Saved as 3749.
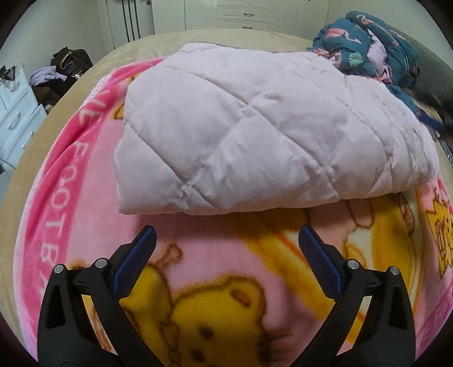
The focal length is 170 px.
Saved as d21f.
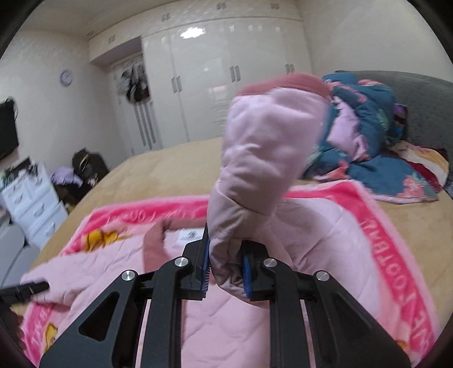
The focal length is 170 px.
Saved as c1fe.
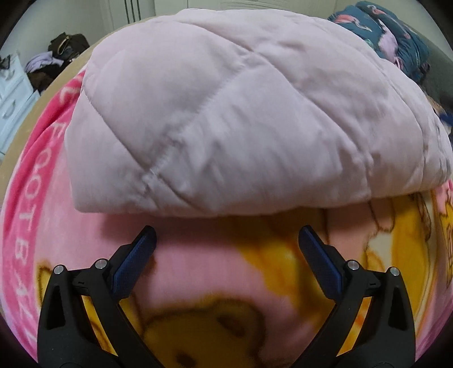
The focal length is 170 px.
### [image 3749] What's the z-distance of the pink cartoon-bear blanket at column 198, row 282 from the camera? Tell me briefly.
Its depth is about 0.129m.

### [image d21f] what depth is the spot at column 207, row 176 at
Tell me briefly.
Looks like 0.801m.

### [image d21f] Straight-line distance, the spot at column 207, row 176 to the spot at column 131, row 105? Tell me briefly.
Roughly 2.771m.

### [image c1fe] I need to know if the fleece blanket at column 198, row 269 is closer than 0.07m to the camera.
no

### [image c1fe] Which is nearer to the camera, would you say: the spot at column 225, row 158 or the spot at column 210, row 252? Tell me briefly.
That's the spot at column 225, row 158.

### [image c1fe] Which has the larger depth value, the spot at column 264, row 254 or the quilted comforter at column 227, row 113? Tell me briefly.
That would be the spot at column 264, row 254.

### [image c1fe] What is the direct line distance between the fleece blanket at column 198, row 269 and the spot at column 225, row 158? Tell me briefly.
0.074m

